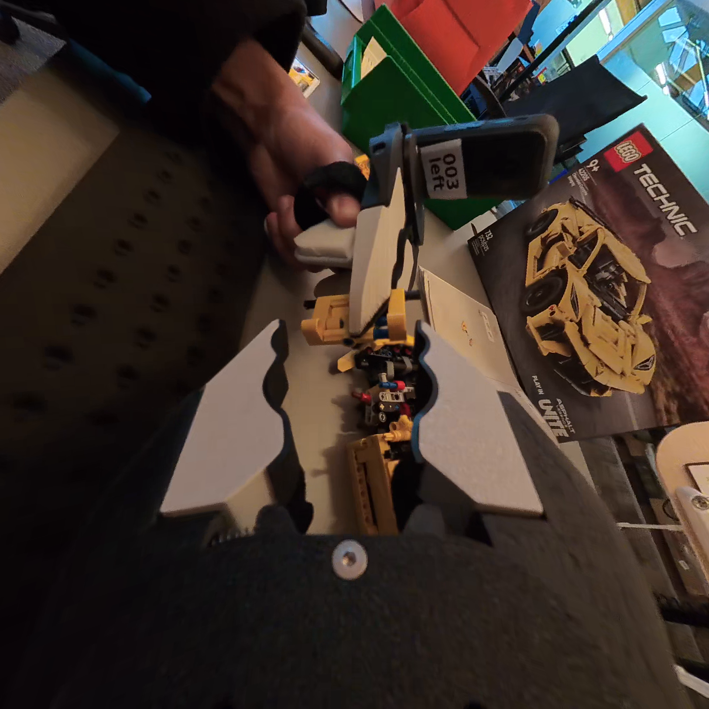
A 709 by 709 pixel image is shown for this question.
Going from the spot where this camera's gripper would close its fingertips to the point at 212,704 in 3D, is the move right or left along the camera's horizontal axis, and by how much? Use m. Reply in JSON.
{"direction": "left", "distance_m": 0.017}

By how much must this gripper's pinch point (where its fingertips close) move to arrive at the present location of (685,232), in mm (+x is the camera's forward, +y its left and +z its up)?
(205, -398, 132)

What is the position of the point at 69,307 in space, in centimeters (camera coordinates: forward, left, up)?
(12.8, 12.2, 2.0)

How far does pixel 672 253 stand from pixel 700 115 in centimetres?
527.0

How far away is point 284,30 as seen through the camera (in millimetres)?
204

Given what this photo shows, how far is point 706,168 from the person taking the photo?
3080mm

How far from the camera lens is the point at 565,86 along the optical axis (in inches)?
44.05

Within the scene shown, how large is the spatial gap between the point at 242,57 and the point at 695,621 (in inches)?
87.45

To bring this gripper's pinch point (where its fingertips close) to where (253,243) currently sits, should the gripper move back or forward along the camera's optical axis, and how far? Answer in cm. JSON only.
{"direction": "forward", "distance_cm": 6.5}

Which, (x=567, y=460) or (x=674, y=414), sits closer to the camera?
(x=567, y=460)

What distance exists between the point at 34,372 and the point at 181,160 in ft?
0.52

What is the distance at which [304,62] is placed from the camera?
434 mm

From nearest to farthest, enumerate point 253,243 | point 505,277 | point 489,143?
point 489,143 < point 253,243 < point 505,277

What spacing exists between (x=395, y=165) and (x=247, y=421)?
0.15 meters

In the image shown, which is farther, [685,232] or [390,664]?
[685,232]

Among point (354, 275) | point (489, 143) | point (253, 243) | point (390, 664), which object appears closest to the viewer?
point (390, 664)

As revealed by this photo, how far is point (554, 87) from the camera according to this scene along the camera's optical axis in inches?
45.23

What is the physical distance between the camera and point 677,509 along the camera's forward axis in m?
0.30

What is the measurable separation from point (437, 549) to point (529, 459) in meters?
0.04

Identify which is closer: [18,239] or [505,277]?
[18,239]

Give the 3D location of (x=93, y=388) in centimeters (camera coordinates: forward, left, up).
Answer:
(12.4, 10.9, -1.4)

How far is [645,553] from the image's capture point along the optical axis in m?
2.39

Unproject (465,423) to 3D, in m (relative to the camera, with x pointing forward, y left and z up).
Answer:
(0.080, -0.030, -0.019)

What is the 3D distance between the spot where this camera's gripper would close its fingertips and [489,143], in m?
0.15

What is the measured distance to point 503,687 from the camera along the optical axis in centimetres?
3.8

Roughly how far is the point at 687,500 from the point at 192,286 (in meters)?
0.47

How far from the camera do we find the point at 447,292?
0.43 metres
